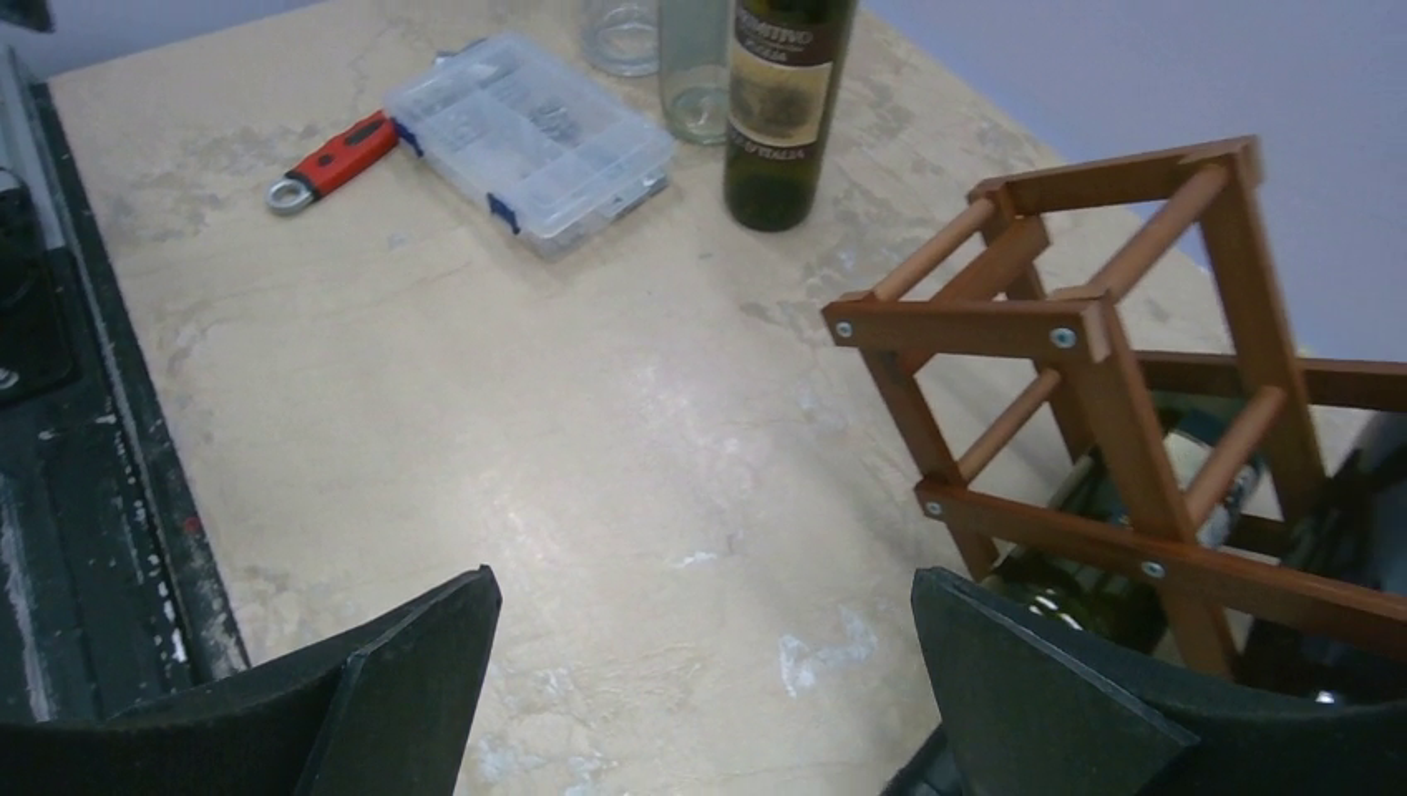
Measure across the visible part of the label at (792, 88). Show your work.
Real size ≈ 6.1 cm
Opposite edges: (733, 77), (826, 95)
Apparent size = sqrt((826 - 733)^2 + (95 - 77)^2) = 95 px
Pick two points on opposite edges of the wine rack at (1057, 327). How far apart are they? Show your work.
Real size ≈ 22.8 cm
Opposite edges: (994, 180), (1286, 625)
Apparent size = sqrt((1286 - 994)^2 + (625 - 180)^2) = 532 px
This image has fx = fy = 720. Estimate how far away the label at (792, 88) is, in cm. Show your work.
Depth = focal length * real size / apparent size = 720 * 6.1 / 95 = 46.2 cm
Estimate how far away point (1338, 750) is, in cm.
4.8
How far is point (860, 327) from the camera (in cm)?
31.5
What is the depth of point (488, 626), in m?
0.137
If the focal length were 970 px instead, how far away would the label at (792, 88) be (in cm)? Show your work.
Depth = focal length * real size / apparent size = 970 * 6.1 / 95 = 62.3 cm
